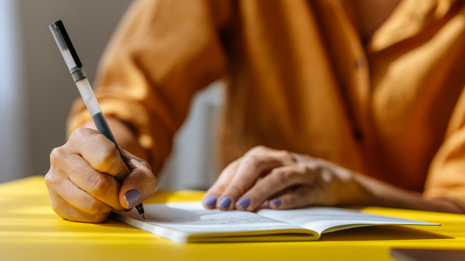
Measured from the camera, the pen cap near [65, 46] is 43.3 centimetres away.
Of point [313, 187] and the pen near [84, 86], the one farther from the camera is point [313, 187].
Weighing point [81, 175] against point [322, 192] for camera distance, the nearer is point [81, 175].
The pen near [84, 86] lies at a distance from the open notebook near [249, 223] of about 14.7 centimetres.
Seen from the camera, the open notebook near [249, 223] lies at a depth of 42.2 centimetres.
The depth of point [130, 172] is 43.2 centimetres.
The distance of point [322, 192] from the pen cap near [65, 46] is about 24.9 centimetres.
